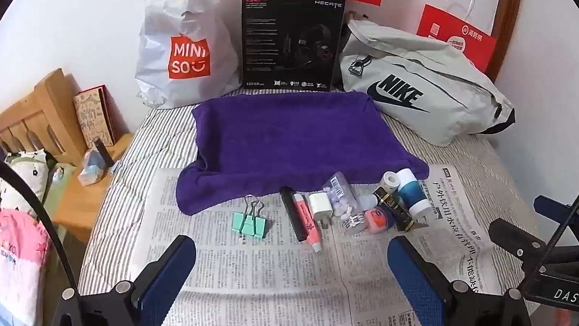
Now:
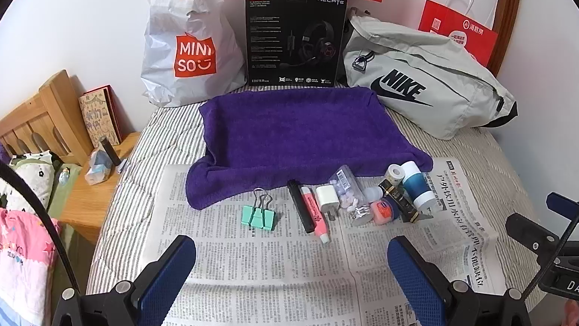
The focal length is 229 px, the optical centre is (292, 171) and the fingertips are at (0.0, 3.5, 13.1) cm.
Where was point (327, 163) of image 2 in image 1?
[321, 169]
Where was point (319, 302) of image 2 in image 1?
[311, 312]
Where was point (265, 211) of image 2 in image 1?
[256, 219]
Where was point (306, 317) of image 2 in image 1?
out of view
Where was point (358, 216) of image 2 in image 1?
[351, 225]
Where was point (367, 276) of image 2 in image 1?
[359, 286]
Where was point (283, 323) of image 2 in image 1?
out of view
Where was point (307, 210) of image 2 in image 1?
[299, 218]
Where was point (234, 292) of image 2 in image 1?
[224, 300]
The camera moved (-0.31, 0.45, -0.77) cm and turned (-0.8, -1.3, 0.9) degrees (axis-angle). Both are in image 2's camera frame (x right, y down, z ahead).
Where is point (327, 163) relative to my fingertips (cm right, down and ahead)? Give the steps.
Match in image 1: (321, 169)
Lens distortion: small
Without the rotation = (321, 169) rotated by (0.8, 1.3, -0.9) degrees = (326, 165)
Disparity in y = 165 - 163 = 2 px, too small to triangulate
Depth by eye ≈ 31.9 cm
Right of the camera = (x - centre x) * depth / focal length = (327 - 292) * 31.9 / 229 = 4.9 cm
Down from the camera = (y - centre y) * depth / focal length = (163 - 171) * 31.9 / 229 = -1.1 cm
From the fingertips = (right, down, depth) - fingertips = (4.9, -1.1, 31.9) - (0.0, 3.5, 13.1) = (4.9, -4.6, 18.8) cm
Would closing now pinch that exact spot? no
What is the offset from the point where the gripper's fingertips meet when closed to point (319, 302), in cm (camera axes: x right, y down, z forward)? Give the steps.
Match in image 1: (311, 312)
Lens distortion: too large to triangulate
Depth by eye ≈ 22.1 cm
Right of the camera ≈ 3.0 cm
Down from the camera ≈ 14.3 cm
From the fingertips = (right, down, depth) - fingertips = (3.0, 14.3, 22.1) - (0.0, 3.5, 13.1) = (3.0, 10.8, 9.0) cm
Would closing now pinch that exact spot? no
